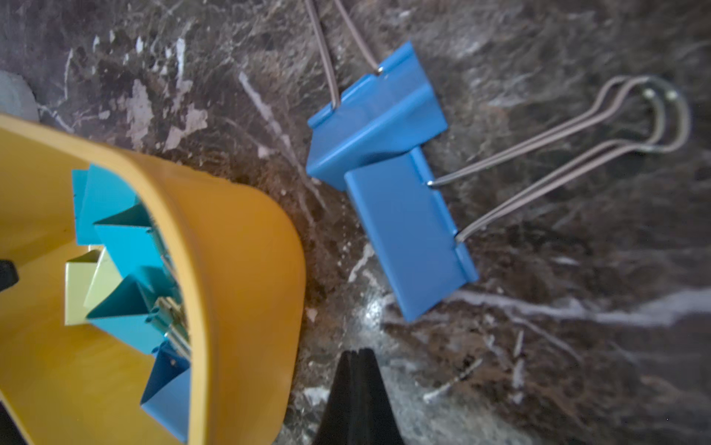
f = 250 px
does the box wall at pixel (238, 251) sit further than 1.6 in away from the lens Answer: Yes.
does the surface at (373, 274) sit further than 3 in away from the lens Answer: Yes.
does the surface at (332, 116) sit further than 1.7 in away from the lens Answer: Yes.
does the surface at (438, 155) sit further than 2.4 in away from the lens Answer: Yes.
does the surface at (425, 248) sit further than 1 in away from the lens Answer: Yes.
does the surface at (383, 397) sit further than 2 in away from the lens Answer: Yes.
